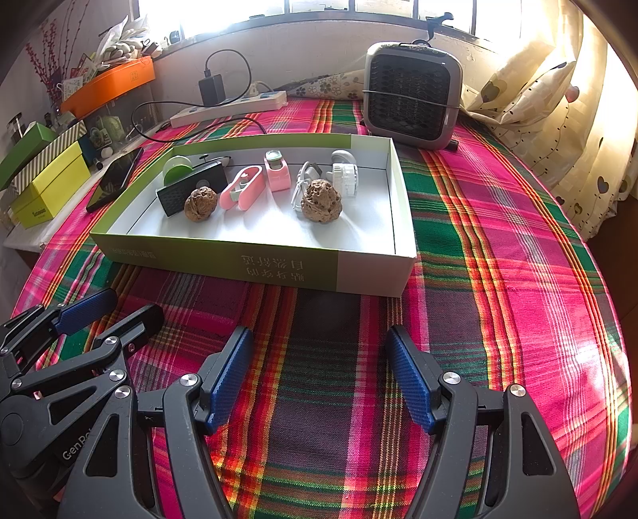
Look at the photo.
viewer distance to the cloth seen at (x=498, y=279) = 14.1 cm
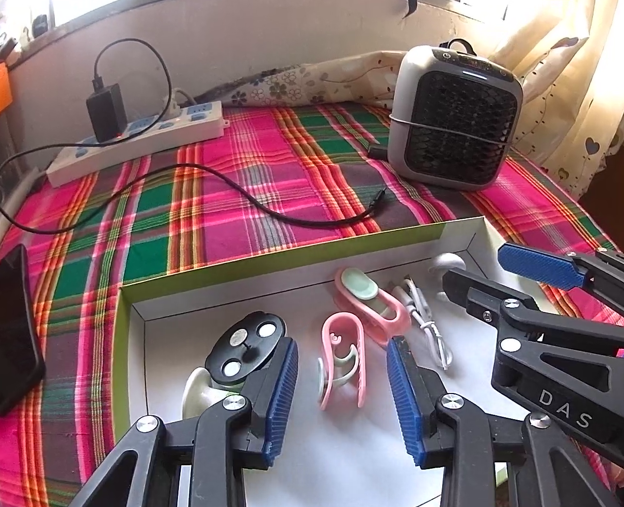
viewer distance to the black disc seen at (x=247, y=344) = 14.0 cm
